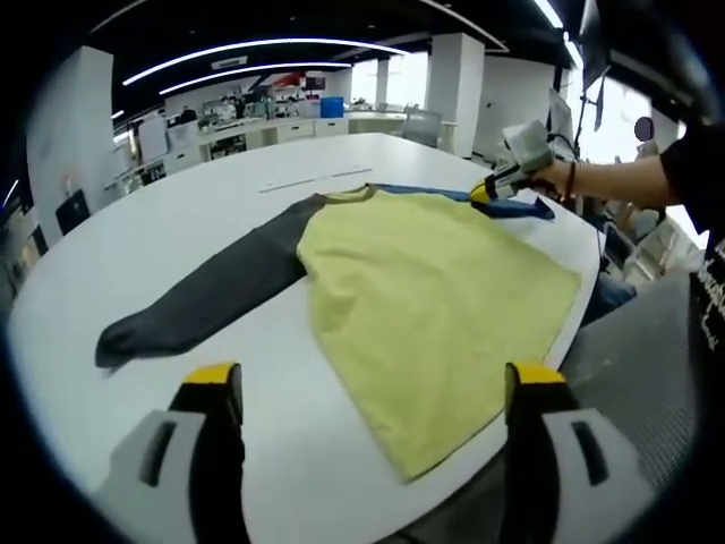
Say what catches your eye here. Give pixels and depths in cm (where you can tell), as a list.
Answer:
- pale yellow long-sleeved fabric shirt (435,306): 24.1 cm
- round white table (136,239)

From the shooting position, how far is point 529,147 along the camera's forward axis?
27.1cm

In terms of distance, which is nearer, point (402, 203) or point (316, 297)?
point (316, 297)

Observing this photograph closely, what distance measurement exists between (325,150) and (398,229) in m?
0.625

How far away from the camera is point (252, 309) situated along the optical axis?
22.7cm

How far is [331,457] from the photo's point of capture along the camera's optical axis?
0.126 meters

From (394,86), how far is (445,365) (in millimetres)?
6632

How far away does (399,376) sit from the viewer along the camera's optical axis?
7.07 inches

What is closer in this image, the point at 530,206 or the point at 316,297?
the point at 316,297

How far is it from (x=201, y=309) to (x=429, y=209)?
1.269ft

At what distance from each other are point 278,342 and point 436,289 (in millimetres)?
175

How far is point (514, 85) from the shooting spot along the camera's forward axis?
10.323 ft

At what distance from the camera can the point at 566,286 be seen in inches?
10.62

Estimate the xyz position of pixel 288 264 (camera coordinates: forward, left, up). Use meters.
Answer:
(0.282, 0.102, 0.001)

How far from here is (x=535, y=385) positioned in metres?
0.072

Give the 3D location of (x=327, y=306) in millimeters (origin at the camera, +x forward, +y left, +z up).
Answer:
(230, 43, -40)

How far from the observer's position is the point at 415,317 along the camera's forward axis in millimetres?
228

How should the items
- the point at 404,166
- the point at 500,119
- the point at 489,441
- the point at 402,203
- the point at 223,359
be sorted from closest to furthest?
the point at 489,441, the point at 223,359, the point at 402,203, the point at 404,166, the point at 500,119
